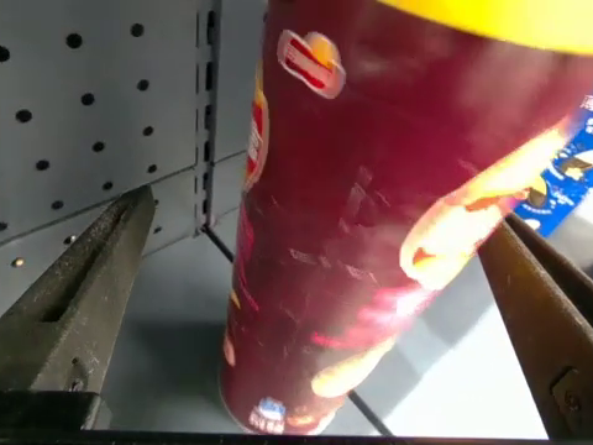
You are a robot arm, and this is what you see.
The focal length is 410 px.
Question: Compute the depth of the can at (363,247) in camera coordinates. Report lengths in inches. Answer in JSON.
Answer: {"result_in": 3.7}

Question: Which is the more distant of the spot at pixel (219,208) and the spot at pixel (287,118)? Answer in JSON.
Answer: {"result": "spot at pixel (219,208)"}

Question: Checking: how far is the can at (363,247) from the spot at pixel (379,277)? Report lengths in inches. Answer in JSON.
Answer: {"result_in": 0.4}

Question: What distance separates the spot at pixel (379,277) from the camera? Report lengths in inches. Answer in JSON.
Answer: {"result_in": 3.9}

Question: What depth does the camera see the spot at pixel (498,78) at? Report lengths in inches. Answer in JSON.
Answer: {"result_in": 2.6}

